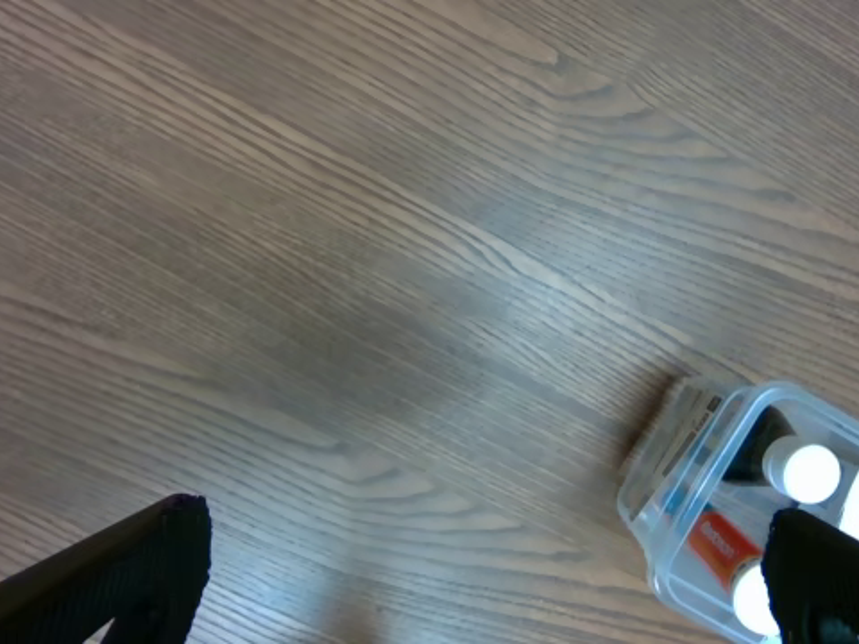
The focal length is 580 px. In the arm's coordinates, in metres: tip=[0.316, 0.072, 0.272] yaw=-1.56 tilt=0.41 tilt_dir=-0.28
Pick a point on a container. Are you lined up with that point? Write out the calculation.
Container: at (680, 462)
Spot straight below the gripper: (429, 347)
Offset right in the picture ≈ 0.141 m
Offset up in the picture ≈ -0.060 m
Picture right, in the arm's axes = (cos(yaw), sin(yaw)) = (cos(-1.56), sin(-1.56)) = (0.011, -1.000)
Picture up, in the arm's axes = (-sin(yaw), cos(yaw)) = (1.000, 0.011)
Move = offset right × picture right + offset up × picture up = 0.141 × (0.011, -1.000) + (-0.060) × (1.000, 0.011) = (-0.058, -0.142) m
New position = tip + move = (0.316, 0.072) + (-0.058, -0.142) = (0.258, -0.070) m
Length of the move = √((-0.058)² + (-0.142)²) = 0.153 m
Lined up (within 0.02 m)? 0.153 ≥ 0.02, so no
